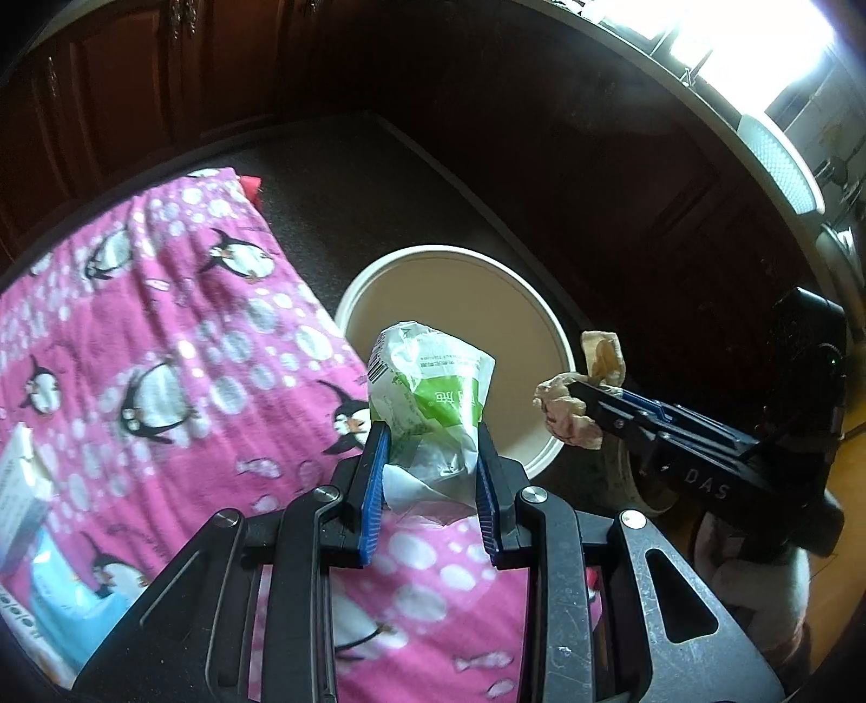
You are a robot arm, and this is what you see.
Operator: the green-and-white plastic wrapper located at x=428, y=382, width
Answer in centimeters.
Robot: 3.8
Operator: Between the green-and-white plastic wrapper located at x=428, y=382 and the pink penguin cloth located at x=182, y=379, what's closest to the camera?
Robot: green-and-white plastic wrapper
